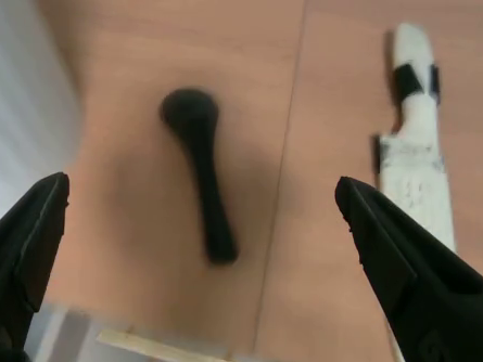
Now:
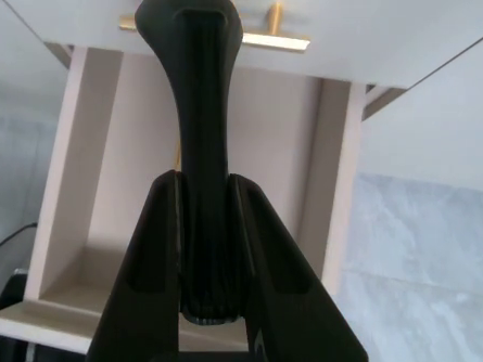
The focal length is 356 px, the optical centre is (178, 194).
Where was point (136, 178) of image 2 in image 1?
out of view
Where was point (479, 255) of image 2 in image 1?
out of view
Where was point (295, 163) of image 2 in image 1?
out of view
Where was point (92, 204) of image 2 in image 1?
out of view
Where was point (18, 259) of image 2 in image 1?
out of view
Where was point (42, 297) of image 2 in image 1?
out of view
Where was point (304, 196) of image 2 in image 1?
out of view
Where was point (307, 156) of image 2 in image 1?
out of view
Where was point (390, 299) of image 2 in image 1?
out of view
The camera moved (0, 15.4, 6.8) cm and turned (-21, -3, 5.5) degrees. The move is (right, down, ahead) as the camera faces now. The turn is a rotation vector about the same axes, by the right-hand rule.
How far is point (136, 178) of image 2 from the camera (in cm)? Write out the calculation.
Match in image 1: out of view, so can't triangulate
Depth by eye ≈ 58.2 cm
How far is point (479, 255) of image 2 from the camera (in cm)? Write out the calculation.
Match in image 1: out of view, so can't triangulate
Depth by eye ≈ 85.4 cm
